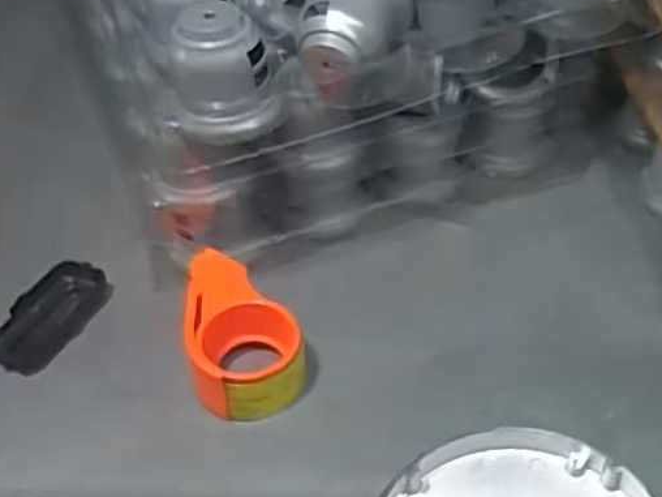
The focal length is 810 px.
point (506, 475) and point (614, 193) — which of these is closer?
point (506, 475)

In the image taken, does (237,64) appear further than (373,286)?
No

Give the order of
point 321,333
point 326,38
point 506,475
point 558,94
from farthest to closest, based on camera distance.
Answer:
point 558,94 > point 321,333 > point 326,38 > point 506,475

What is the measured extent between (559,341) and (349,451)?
0.671ft

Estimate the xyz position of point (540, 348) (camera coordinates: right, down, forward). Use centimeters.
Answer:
(17.8, 8.5, 67.1)

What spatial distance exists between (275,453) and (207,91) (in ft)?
0.915

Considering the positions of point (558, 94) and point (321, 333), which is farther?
point (558, 94)

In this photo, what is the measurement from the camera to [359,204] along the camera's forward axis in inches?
30.10

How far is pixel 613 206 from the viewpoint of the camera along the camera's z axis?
0.773m

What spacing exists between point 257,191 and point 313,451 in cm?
23.4

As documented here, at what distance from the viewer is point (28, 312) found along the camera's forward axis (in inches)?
28.84

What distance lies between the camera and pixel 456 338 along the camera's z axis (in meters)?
0.683

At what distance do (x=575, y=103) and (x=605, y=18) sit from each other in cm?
10.6

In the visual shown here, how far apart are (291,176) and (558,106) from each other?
0.919ft

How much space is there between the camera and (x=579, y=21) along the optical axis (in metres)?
0.692

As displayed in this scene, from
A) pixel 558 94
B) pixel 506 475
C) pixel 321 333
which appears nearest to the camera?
pixel 506 475

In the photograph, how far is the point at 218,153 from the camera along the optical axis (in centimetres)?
64.9

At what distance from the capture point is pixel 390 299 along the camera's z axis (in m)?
0.722

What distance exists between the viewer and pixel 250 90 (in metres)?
0.620

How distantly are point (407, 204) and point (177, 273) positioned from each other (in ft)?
0.740

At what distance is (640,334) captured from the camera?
0.668m

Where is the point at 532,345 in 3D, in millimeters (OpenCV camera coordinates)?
(172, 83, 676)

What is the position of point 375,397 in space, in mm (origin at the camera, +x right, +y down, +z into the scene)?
(37, 121, 652)
